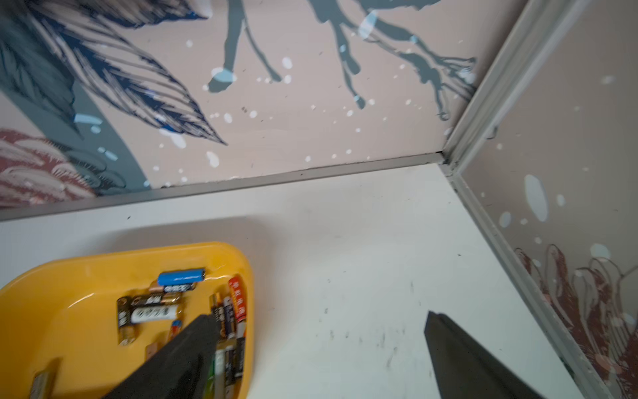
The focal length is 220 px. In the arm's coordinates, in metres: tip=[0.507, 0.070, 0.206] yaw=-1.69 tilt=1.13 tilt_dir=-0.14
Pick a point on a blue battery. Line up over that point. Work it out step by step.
Blue battery: at (181, 276)
Where the gripper would land: (309, 362)
Offset right in the picture ≈ -0.165 m
Offset up in the picture ≈ 0.080 m
Picture right, in the arm's axes = (cos(yaw), sin(yaw)) = (cos(-1.69), sin(-1.69)) = (-0.119, -0.993)
Picture up, in the arm's axes = (-sin(yaw), cos(yaw)) = (0.993, -0.119)
Move = offset right × picture right + offset up × picture up = -0.165 × (-0.119, -0.993) + 0.080 × (0.993, -0.119) = (0.099, 0.154) m
New position = tip + move = (0.507, 0.070) + (0.099, 0.154) = (0.606, 0.224) m
Distance to move = √(0.099² + 0.154²) = 0.183 m
Lined up to begin with (within 0.02 m)? 0.183 ≥ 0.02, so no
